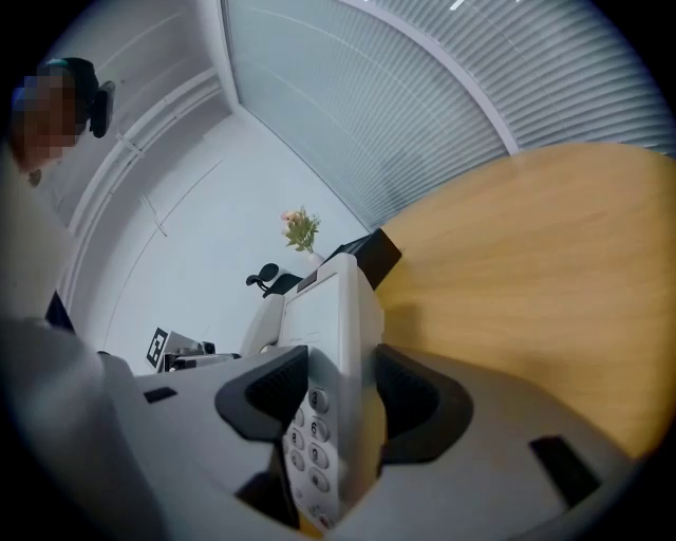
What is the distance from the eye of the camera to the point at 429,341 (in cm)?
13.6

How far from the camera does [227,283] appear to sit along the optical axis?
1.288 meters

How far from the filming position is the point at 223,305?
1286 mm

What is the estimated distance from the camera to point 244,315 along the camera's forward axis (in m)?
1.333

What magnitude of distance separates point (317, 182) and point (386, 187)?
732mm

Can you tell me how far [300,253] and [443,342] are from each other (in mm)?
1381

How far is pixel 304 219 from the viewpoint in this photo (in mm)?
576

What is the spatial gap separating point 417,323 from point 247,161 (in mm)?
1841

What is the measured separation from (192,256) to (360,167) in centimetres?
162.5

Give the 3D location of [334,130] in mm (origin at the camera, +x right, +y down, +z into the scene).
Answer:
(-29, -766, 722)

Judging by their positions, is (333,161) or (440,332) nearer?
(440,332)

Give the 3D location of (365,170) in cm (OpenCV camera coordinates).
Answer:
(15.1, -56.1, 82.3)

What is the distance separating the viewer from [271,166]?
1301 millimetres

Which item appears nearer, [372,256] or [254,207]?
[372,256]

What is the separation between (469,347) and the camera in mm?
101

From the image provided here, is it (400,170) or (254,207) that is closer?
(400,170)

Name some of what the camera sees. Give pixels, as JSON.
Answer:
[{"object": "keypad", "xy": [305, 444]}]

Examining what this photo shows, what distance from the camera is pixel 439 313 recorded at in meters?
0.153
